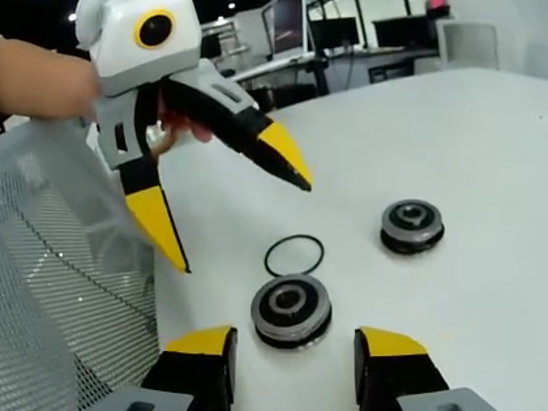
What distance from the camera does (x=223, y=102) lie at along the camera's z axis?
175mm

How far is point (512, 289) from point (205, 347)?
16.3 cm

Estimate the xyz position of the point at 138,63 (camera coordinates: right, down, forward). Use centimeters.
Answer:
(-8.6, -8.7, 14.1)

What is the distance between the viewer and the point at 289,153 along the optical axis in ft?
0.561

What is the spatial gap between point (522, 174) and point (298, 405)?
277 millimetres

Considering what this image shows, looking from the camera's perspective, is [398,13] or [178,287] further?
[398,13]

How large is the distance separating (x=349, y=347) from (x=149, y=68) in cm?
20.2

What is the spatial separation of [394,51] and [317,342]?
2.176 m

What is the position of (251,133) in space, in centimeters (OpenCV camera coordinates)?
(-1.5, -4.5, 17.1)

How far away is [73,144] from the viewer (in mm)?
258

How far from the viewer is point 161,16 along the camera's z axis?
0.423ft

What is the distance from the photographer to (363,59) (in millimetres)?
1669

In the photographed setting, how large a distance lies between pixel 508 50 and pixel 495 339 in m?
2.404

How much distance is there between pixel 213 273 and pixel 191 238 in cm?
6.1

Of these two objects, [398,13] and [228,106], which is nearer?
[228,106]

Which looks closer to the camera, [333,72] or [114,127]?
[114,127]

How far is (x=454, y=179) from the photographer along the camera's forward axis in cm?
21.6

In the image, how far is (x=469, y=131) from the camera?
295 millimetres

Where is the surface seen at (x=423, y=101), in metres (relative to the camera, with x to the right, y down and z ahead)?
(0.289, -0.202, 0.453)

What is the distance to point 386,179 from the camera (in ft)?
0.810

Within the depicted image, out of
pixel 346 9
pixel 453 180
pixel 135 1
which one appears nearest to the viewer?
pixel 135 1

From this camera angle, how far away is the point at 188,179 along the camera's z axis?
14.88 inches

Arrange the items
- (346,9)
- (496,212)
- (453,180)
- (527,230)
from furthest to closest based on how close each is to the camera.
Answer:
(346,9) > (453,180) > (496,212) > (527,230)
